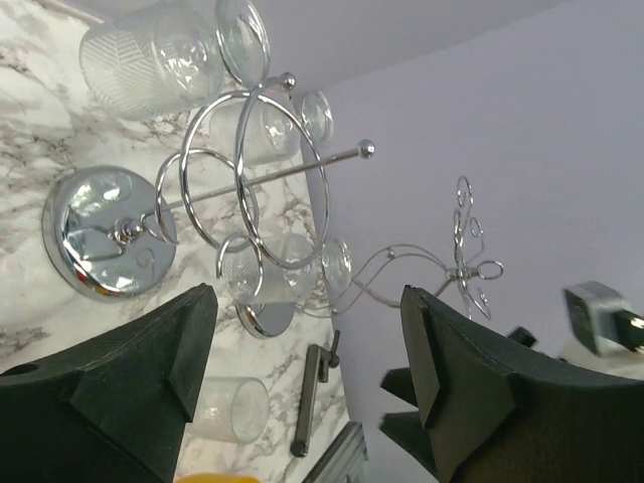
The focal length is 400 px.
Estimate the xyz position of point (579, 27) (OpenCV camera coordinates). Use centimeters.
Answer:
(41.1, -35.5, 63.3)

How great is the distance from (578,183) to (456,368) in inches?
27.65

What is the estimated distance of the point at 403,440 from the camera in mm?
253

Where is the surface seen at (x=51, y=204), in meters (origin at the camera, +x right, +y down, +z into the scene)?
(-0.261, -0.040, 0.373)

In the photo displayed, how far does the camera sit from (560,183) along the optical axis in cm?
66.9

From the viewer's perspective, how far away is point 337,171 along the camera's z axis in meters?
0.856

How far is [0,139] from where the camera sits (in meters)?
0.349

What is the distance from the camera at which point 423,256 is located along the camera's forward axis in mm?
793

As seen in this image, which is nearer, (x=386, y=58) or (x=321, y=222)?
(x=386, y=58)

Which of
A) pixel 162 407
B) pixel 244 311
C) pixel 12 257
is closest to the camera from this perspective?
pixel 162 407

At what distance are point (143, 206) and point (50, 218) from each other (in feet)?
0.320

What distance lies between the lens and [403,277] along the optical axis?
817 millimetres

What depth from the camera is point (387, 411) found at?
86.2 centimetres

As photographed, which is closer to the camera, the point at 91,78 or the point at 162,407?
the point at 162,407

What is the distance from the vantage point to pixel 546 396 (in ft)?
0.177

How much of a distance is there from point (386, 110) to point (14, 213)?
2.122 feet

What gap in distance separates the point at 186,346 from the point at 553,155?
72.6cm

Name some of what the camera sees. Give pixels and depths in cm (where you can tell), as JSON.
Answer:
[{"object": "rack", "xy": [271, 320], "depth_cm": 64.1}, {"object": "patterned clear glass", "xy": [151, 55]}]
